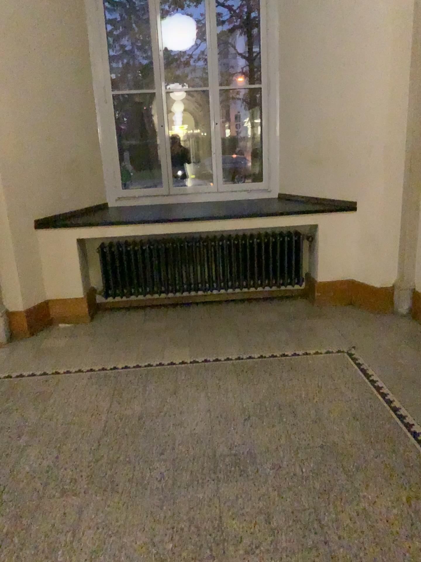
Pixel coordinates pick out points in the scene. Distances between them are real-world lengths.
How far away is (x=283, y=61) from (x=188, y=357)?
3111 mm

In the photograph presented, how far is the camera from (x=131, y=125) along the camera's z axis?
15.8 ft

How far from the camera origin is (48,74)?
4027 millimetres

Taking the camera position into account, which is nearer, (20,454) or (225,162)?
(20,454)

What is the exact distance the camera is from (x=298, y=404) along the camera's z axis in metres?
2.76

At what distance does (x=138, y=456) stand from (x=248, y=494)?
0.60 meters

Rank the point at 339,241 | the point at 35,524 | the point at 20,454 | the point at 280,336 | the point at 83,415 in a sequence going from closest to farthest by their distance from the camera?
the point at 35,524, the point at 20,454, the point at 83,415, the point at 280,336, the point at 339,241

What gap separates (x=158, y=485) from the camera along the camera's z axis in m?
2.15

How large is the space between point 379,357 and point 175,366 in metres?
1.44

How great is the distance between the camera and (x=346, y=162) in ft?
13.6

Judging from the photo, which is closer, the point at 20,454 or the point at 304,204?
the point at 20,454

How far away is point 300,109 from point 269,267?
1581mm

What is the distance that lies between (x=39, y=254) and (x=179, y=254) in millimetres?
1227

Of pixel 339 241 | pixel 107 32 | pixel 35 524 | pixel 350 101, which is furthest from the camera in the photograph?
pixel 107 32

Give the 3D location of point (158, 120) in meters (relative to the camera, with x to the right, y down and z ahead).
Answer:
(-0.53, -1.58, 4.79)

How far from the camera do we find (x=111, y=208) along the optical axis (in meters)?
4.91

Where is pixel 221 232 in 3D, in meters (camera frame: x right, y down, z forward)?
(0.11, -0.38, 4.24)

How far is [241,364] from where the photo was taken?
10.8 ft

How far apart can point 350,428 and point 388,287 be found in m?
1.85

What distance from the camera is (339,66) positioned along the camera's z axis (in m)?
4.02

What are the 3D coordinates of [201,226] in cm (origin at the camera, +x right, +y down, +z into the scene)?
(-7, -44, 418)

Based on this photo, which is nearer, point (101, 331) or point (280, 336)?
point (280, 336)

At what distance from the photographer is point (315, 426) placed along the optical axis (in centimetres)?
254
